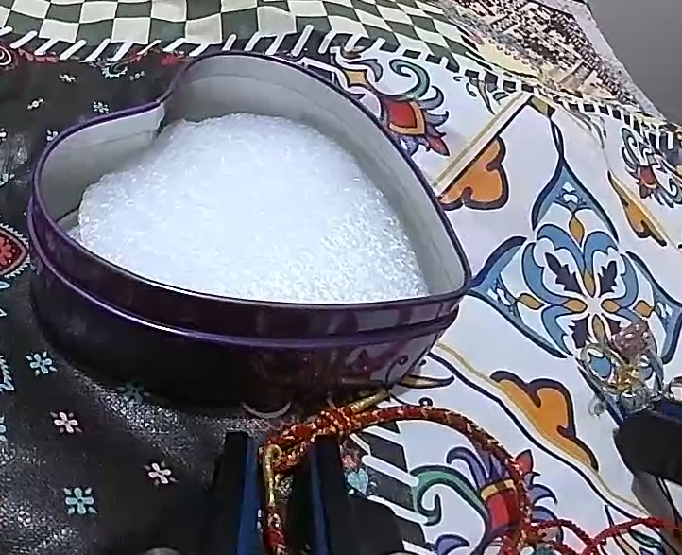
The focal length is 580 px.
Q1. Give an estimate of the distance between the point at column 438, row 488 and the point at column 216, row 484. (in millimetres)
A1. 58

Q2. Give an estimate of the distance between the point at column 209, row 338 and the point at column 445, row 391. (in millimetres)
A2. 70

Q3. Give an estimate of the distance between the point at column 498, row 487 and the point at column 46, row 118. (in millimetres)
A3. 169

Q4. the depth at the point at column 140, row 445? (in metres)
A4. 0.110

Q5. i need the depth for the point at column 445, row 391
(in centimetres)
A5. 15.1

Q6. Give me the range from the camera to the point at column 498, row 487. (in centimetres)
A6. 13.6

